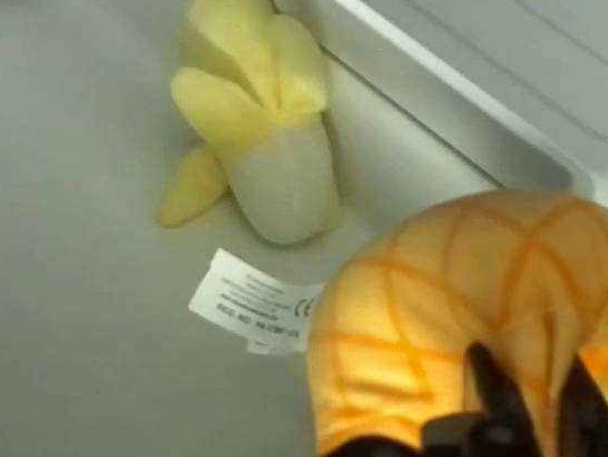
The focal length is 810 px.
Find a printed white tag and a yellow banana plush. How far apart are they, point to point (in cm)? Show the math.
Printed white tag: pixel (249, 303), depth ≈ 38.3 cm
Yellow banana plush: pixel (249, 79), depth ≈ 37.0 cm
Offset in the image plane ≈ 10.3 cm
Depth offset = 38.3 − 37.0 = 1.3 cm
Distance = √(offset in the image plane² + depth offset²) = √(10.3² + 1.3²) = 10.4 cm
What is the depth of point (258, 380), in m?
0.36
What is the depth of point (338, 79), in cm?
38.6
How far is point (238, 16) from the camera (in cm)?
37.3
